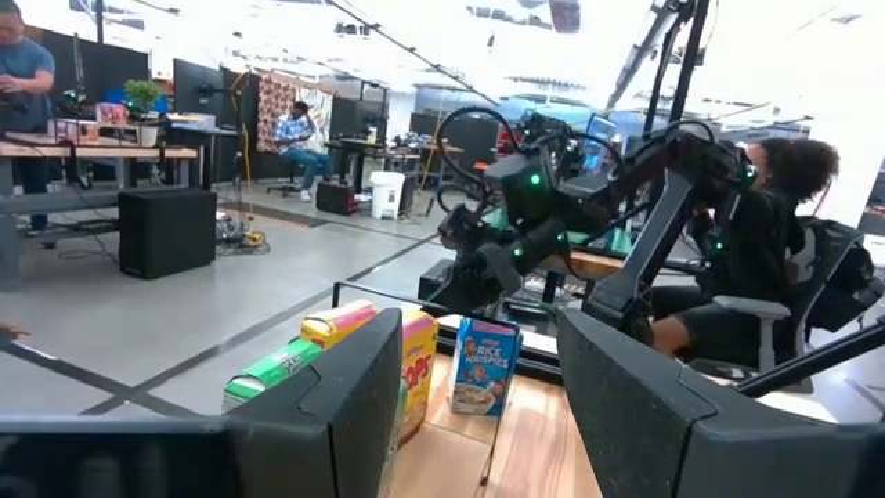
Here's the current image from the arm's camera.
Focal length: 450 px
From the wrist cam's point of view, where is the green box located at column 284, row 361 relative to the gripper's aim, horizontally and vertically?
Left: 12.8 cm, down: 13.0 cm
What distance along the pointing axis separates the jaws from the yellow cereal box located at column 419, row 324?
28.6 cm
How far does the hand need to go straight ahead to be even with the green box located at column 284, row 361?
18.1 cm
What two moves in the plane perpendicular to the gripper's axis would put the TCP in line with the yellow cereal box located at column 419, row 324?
Left: 3.6 cm, down: 15.7 cm
